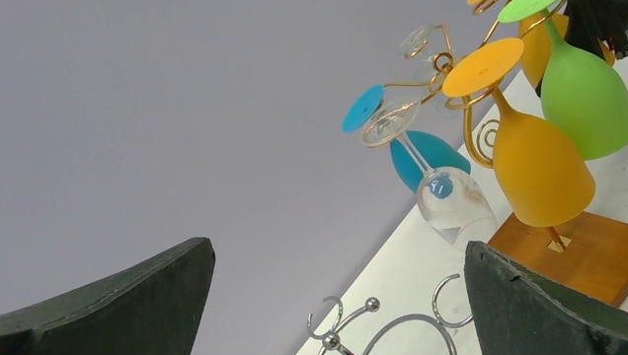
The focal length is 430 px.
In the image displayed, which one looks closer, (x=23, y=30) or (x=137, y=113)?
(x=23, y=30)

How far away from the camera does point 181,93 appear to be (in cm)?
67.8

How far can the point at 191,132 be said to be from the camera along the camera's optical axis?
69.3cm

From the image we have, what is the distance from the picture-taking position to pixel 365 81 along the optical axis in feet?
2.684

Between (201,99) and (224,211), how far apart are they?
0.613 feet

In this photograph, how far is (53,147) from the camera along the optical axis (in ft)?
2.017

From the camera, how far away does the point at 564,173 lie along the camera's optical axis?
36.8 centimetres

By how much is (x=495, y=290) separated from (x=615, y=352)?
0.053m

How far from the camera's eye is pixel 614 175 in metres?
0.593

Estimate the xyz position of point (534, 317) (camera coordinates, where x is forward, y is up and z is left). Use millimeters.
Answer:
(87, -30, -48)

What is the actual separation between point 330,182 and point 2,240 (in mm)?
502

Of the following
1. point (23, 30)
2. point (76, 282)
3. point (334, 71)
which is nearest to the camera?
point (23, 30)

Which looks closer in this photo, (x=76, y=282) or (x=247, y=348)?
(x=76, y=282)

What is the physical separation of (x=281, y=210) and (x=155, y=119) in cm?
25.7

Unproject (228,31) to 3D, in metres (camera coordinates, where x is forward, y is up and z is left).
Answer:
(0.695, 0.229, 0.132)

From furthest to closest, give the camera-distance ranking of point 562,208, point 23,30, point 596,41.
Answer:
point 23,30
point 596,41
point 562,208

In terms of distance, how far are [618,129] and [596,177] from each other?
25.7 centimetres

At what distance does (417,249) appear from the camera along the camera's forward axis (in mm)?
786

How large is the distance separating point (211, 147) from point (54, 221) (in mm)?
243

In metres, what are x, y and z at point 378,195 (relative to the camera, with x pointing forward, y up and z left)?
(0.867, -0.038, -0.134)

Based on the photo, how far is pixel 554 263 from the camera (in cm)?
54.2

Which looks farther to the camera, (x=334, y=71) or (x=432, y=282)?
(x=334, y=71)

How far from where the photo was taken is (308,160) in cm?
79.0
